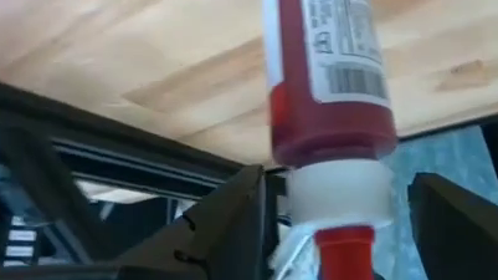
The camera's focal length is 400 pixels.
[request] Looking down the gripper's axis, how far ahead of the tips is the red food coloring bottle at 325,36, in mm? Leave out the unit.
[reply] 11
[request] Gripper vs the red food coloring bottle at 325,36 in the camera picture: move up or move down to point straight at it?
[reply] up
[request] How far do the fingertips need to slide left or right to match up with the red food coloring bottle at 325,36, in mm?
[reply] left 5
